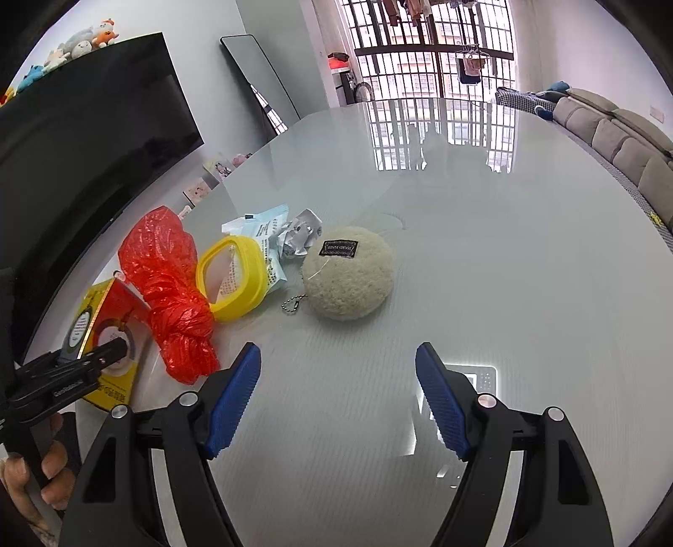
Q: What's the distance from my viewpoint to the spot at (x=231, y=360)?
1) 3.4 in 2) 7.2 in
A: 2
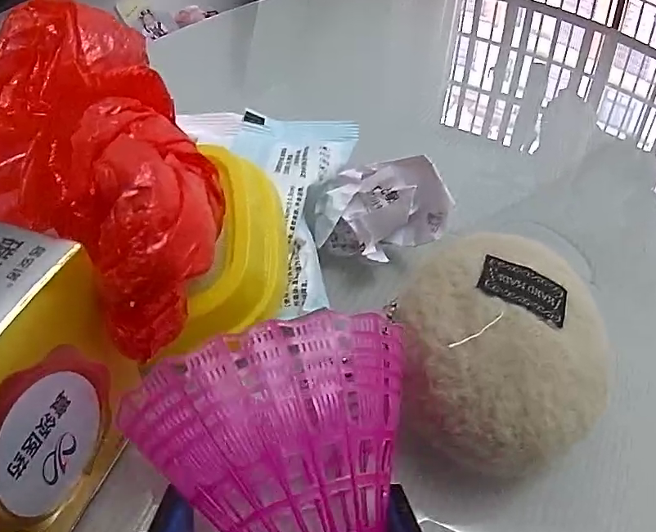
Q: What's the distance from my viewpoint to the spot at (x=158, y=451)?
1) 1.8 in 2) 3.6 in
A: 2
